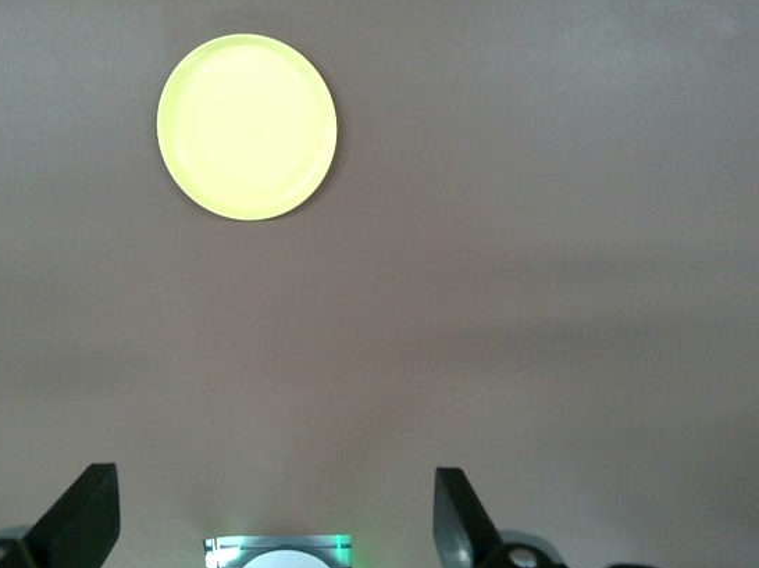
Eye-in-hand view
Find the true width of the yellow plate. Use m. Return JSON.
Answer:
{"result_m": 0.185}
